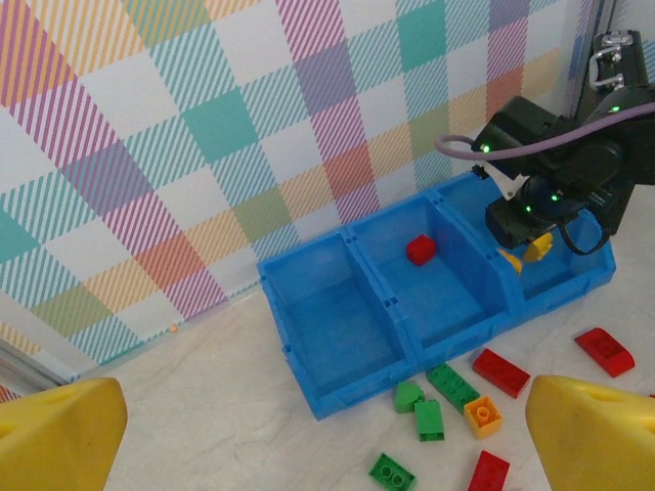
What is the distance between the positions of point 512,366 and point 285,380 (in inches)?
12.74

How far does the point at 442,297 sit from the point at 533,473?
10.37 inches

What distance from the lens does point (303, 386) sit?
0.505 meters

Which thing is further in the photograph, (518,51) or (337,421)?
(518,51)

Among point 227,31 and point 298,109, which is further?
point 298,109

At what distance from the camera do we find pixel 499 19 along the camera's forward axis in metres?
0.682

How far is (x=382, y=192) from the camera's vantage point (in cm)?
79.8

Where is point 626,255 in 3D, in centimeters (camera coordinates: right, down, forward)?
(47.3, 1.3, 61.7)

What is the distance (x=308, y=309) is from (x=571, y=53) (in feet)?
2.397

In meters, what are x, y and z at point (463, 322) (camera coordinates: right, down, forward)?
(0.213, 0.114, 0.604)

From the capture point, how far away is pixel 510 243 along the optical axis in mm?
508

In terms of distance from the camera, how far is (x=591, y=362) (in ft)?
1.718

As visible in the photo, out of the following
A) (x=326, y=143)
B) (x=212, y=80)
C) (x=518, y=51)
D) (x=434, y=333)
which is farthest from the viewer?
(x=518, y=51)

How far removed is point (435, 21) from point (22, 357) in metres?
0.865

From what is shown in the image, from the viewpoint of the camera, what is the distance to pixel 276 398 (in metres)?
0.599

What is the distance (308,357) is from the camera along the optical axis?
0.627m

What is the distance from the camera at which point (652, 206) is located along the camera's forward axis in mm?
669

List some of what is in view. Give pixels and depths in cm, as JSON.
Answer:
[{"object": "red brick", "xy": [420, 249], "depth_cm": 68.0}]
